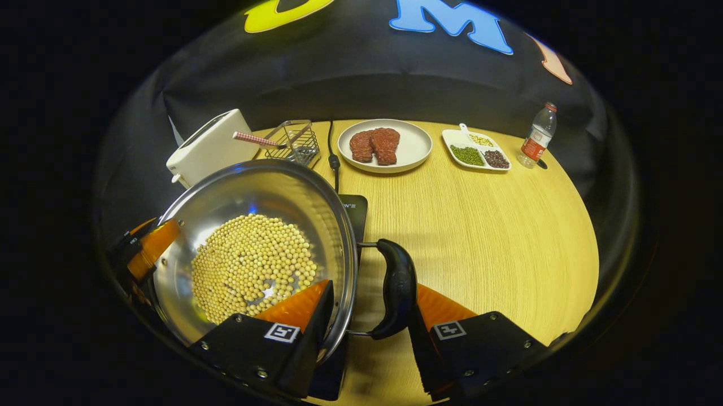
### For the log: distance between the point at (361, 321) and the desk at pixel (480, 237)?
about 22.4 centimeters

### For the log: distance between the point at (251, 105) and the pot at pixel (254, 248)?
about 55.4 centimeters

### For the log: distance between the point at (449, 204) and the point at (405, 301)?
about 23.8 centimeters

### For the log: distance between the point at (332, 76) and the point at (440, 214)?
about 45.8 centimeters

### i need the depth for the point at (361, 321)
about 18.7 centimeters

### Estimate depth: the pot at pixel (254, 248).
about 18.0 centimeters

